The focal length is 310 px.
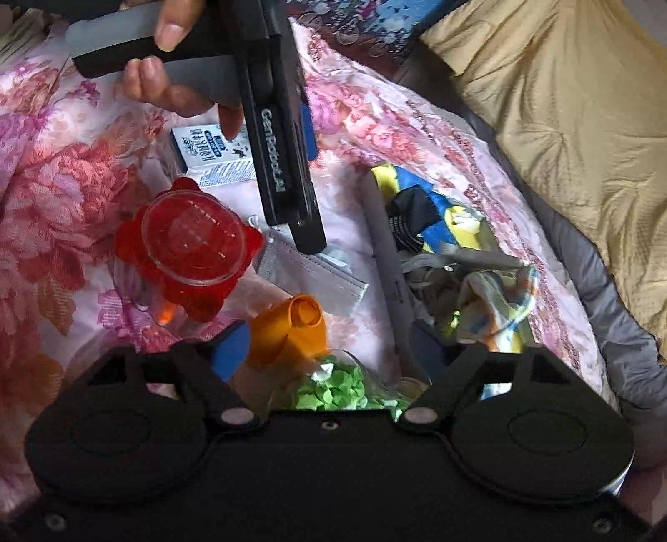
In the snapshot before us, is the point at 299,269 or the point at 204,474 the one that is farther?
the point at 299,269

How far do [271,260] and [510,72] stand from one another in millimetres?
1335

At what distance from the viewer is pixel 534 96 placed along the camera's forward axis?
902 millimetres

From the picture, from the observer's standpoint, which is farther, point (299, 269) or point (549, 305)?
point (549, 305)

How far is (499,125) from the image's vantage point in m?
0.977

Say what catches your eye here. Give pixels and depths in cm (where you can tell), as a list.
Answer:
- grey face mask (316, 279)
- small printed box (208, 154)
- red-lidded clear container (192, 246)
- metal tray (384, 249): 31.0 cm
- orange roll (291, 329)

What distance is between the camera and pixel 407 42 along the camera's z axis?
1.055 meters

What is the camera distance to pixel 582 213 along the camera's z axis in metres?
0.831

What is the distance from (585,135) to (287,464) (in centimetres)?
140.5

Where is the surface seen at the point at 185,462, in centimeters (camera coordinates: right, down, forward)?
(-2.7, 3.3, 4.3)

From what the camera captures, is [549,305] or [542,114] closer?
[549,305]

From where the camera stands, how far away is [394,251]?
0.993 feet

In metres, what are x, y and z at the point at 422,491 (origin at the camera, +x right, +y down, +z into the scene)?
(0.014, 0.036, 0.041)

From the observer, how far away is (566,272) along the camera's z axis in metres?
0.854

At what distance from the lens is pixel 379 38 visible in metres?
0.995

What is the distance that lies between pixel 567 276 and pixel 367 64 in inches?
45.32

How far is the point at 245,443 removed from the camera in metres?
0.052

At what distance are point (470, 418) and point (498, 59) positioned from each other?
1.402 m
